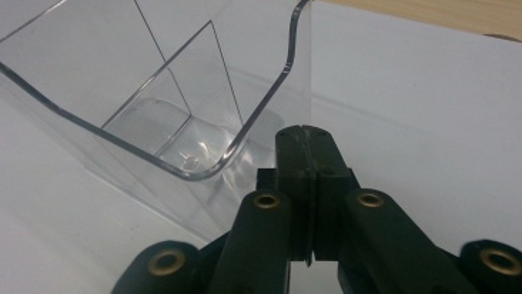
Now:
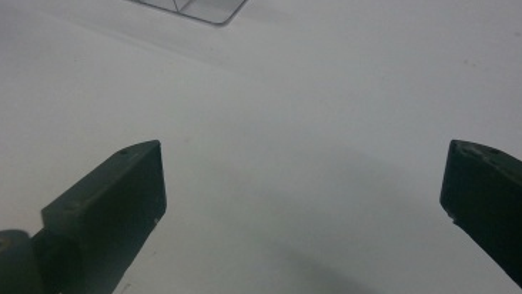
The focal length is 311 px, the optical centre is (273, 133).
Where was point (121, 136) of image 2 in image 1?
out of view
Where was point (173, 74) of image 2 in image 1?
out of view
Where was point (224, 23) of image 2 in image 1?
hidden
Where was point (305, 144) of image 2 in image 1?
out of view
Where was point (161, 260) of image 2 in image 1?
out of view
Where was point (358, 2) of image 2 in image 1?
[473, 204]
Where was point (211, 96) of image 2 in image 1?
out of view
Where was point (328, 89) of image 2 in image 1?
out of view
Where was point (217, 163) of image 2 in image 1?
out of view
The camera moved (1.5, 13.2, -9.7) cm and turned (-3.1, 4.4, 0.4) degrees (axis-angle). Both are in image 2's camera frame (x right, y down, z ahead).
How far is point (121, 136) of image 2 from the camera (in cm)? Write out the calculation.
Same point in image 1: out of view, so can't triangulate
Depth ≈ 19.2 cm
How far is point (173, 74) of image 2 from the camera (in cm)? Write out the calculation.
Same point in image 1: out of view, so can't triangulate
Depth ≈ 21.8 cm
